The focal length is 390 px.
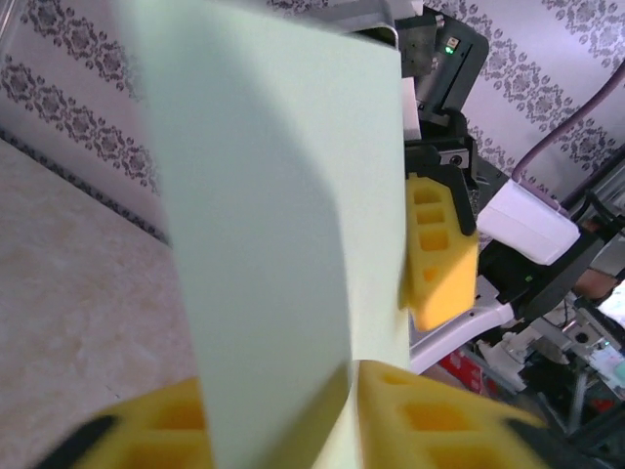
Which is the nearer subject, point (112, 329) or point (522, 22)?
point (112, 329)

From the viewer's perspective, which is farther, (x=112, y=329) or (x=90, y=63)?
(x=90, y=63)

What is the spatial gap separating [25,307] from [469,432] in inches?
20.37

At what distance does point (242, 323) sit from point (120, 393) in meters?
0.458

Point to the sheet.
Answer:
(265, 195)

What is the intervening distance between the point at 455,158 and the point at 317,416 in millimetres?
154

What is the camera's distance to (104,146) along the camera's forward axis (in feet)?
2.369

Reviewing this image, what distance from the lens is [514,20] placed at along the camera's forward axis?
0.627 meters

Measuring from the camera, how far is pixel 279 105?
62mm

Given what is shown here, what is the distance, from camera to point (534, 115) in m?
0.684

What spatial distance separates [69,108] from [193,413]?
31.36 inches

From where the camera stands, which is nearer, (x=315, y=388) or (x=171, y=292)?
(x=315, y=388)

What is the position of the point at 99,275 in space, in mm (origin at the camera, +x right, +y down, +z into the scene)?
(-298, 54, 550)

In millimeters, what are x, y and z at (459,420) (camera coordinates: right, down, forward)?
(28, 33, 69)

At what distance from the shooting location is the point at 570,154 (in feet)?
2.323

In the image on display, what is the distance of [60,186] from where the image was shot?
652 millimetres

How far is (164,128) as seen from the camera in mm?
42

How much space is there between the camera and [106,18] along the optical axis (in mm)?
641
